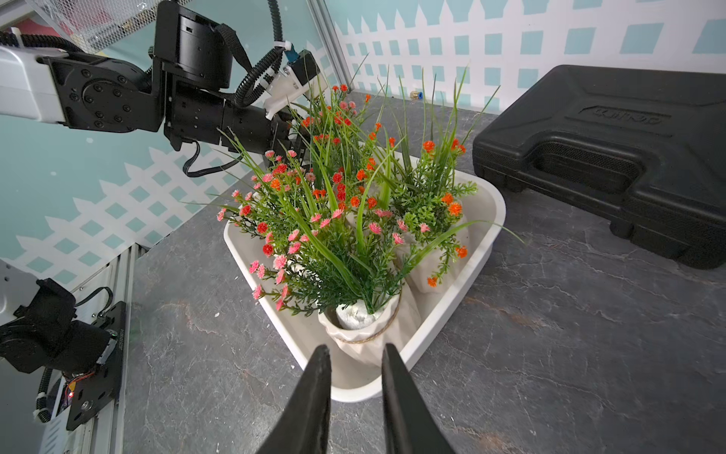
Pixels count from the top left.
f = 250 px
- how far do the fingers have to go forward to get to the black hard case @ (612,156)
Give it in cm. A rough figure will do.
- 19 cm
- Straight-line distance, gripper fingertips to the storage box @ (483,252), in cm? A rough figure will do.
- 17 cm
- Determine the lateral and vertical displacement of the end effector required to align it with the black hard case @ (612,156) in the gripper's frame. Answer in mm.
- right 248 mm and up 30 mm
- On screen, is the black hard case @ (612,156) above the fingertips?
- yes
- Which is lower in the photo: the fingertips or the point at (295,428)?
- the point at (295,428)
